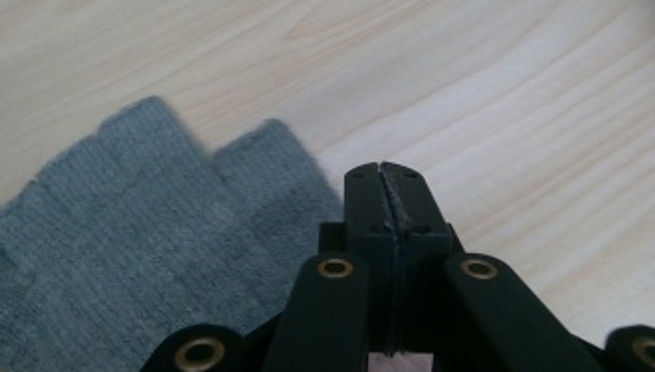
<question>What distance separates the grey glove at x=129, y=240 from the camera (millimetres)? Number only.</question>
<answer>130</answer>
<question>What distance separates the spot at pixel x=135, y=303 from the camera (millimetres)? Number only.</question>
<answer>117</answer>
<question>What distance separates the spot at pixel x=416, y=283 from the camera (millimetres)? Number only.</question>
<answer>78</answer>
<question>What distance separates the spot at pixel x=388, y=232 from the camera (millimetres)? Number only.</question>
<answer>80</answer>
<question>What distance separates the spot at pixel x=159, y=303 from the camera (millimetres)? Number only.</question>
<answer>117</answer>
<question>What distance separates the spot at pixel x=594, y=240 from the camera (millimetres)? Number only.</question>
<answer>136</answer>
